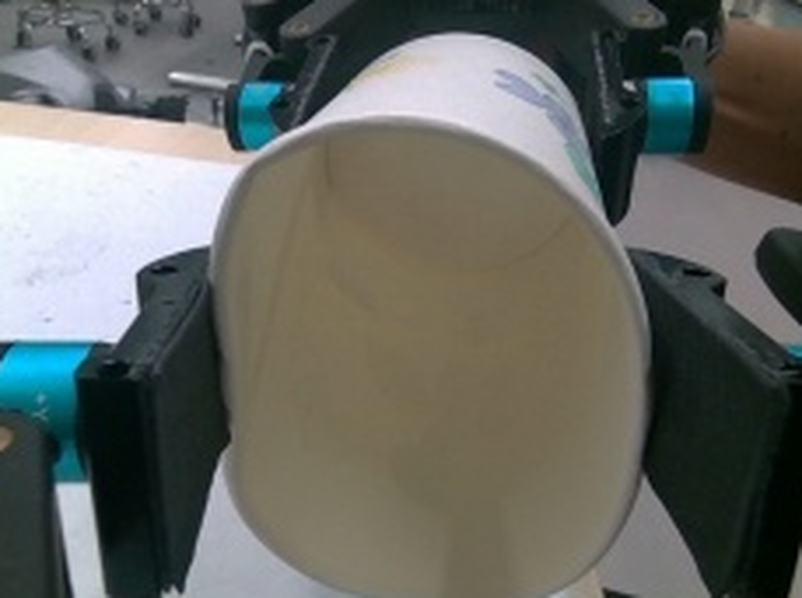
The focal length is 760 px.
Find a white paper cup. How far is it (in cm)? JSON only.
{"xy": [383, 389], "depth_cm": 11.6}
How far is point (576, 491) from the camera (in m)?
0.096
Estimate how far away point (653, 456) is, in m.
0.094
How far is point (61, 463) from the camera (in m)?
0.082
